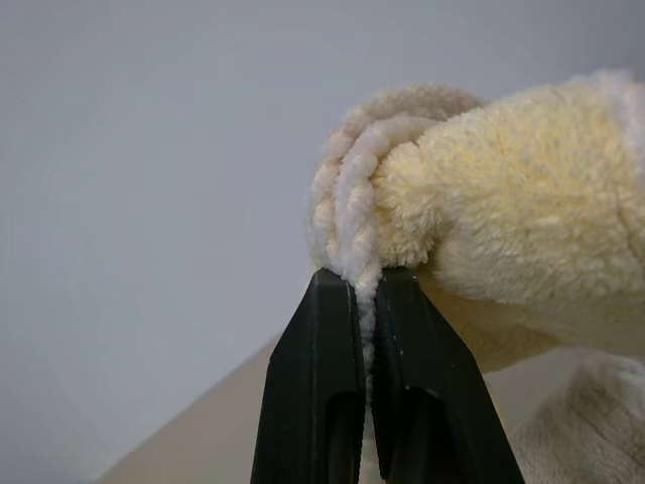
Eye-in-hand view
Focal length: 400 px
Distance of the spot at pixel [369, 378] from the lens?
roughly 7.4 cm
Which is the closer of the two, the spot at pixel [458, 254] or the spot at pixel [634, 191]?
the spot at pixel [634, 191]
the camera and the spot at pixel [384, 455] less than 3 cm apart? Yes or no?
no
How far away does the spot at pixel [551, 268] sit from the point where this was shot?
roughly 7.1 cm
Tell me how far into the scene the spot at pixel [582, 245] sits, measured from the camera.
roughly 6.7 cm
